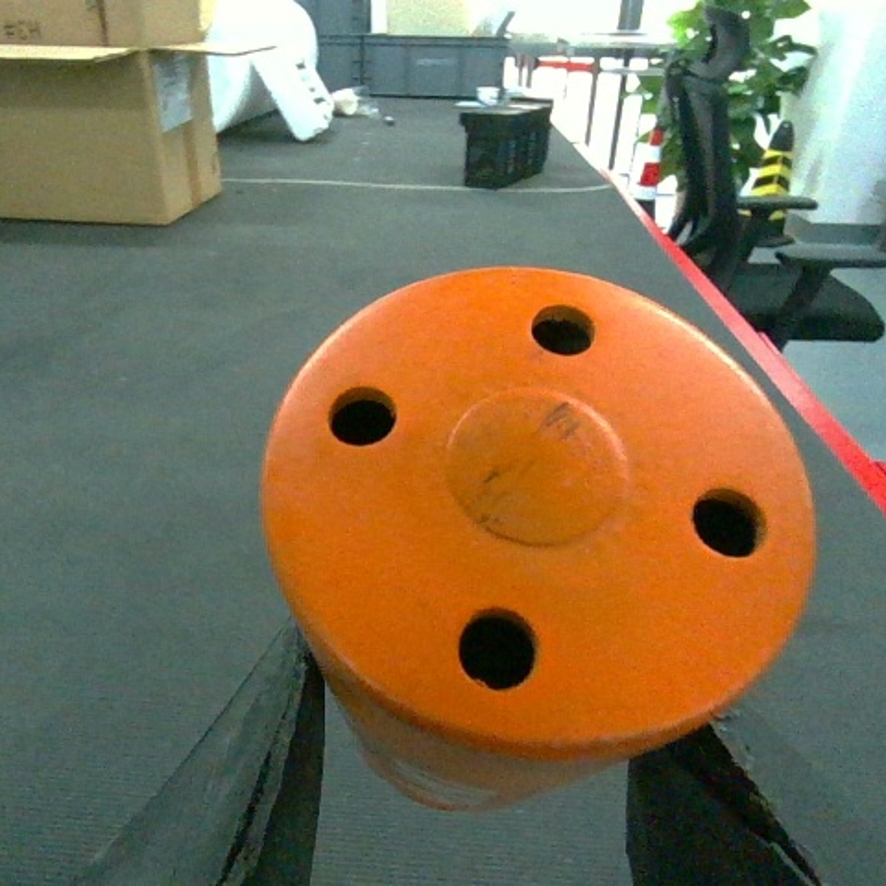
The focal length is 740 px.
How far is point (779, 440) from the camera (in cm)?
6.7
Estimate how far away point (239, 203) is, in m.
1.288
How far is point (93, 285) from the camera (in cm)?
92.3
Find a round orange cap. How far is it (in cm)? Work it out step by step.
Pixel: (541, 536)
Endpoints: (303, 631), (767, 399)
Size in the image = √((767 - 303)² + (631 - 399)²) = 519 px
True size ≈ 4.7 cm
Depth = focal length · true size / size in the image = 740 · 4.7 / 519 = 6.7 cm
